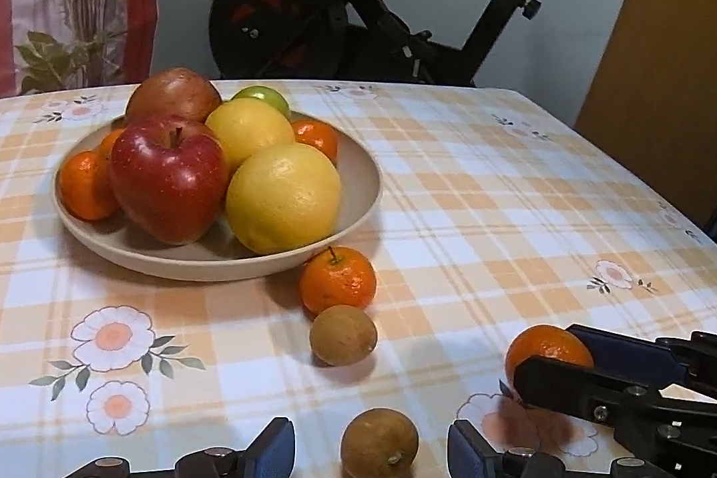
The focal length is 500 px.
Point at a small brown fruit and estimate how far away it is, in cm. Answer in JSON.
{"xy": [380, 442], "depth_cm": 16.5}
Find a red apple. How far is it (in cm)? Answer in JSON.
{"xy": [169, 174], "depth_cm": 20.8}
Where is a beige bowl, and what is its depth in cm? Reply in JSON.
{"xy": [176, 265], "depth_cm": 20.4}
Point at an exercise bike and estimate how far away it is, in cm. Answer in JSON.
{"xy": [280, 11], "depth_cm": 117.0}
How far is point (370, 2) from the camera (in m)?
1.087
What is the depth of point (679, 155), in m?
0.719
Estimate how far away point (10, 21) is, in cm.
51.8
